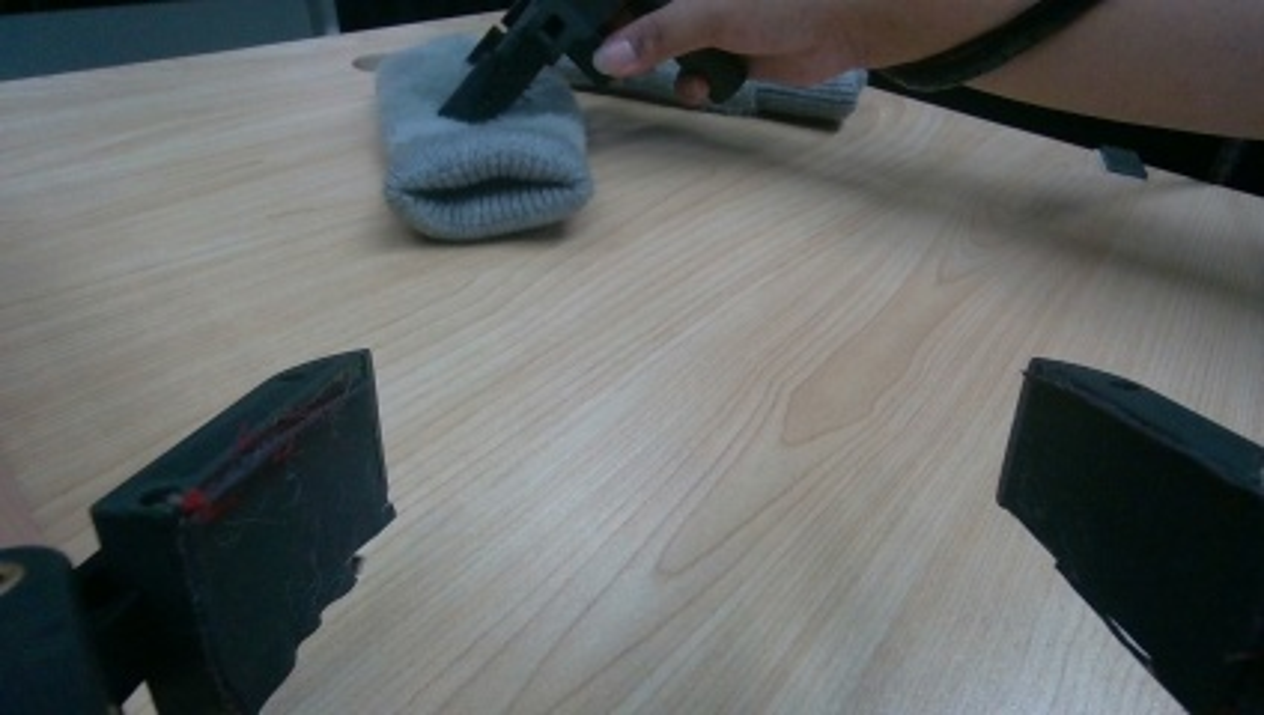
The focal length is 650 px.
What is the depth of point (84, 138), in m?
0.320
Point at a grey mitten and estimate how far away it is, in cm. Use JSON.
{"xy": [490, 180], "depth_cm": 25.6}
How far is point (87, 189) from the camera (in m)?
0.281
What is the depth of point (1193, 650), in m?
0.063
